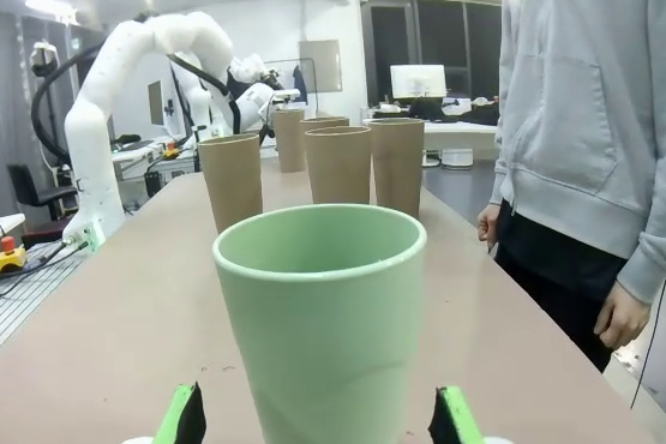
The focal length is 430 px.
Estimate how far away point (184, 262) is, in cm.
60.8
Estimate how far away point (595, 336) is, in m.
0.568
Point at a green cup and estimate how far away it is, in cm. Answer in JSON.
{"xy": [324, 354], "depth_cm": 13.9}
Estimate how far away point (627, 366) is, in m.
1.428
